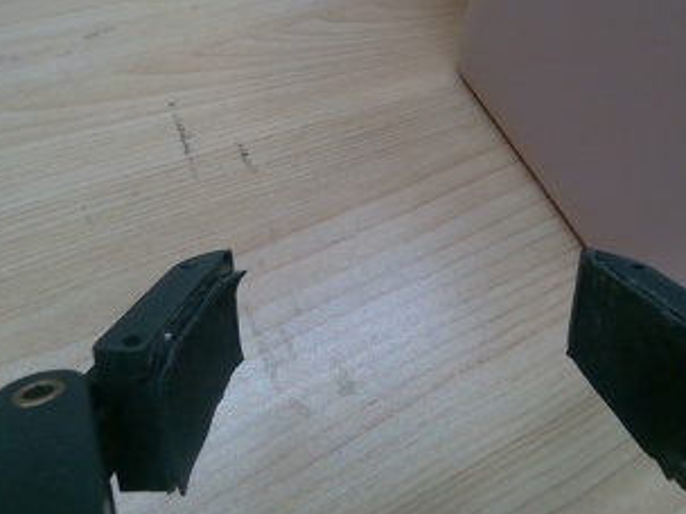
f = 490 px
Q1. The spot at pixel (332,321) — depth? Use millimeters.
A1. 173

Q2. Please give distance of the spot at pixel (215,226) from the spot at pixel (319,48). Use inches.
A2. 4.1

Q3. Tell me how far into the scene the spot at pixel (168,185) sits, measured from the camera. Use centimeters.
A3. 19.3

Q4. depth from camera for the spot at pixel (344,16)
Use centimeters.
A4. 24.0

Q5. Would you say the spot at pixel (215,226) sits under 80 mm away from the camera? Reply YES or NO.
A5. NO

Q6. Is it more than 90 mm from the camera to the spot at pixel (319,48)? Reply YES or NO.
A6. YES

